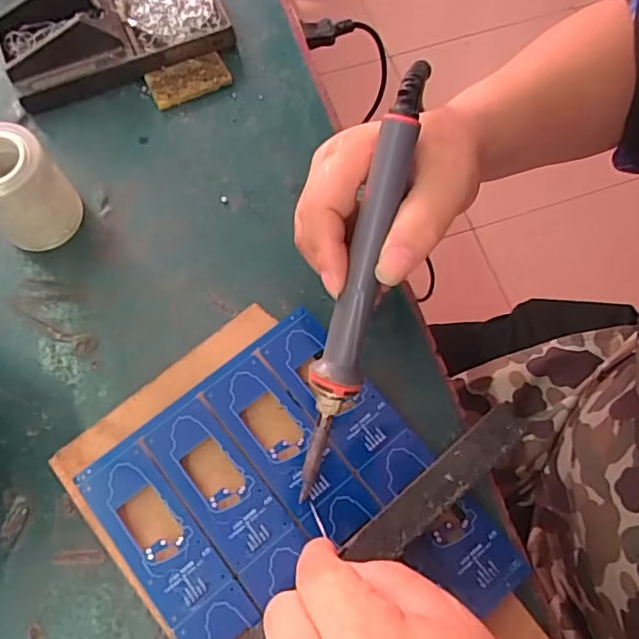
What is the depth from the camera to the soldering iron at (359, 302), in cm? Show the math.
Opposite edges: (411, 66), (303, 502)
Real size parallel to the image plane ≈ 22.1 cm
Size in pixels = √((411 − 303)² + (502 − 66)²) = 449 px
Focal length ≈ 580 px
Depth = focal length × real size / size in pixels = 580 × 22.1 / 449 = 28.5 cm
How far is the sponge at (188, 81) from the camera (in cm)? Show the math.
Opposite edges: (150, 93), (226, 65)
Real size parallel to the image plane ≈ 5.9 cm
Size in pixels = √((226 − 150)² + (93 − 65)²) = 81 px
Depth = focal length × real size / size in pixels = 580 × 5.9 / 81 = 42.2 cm
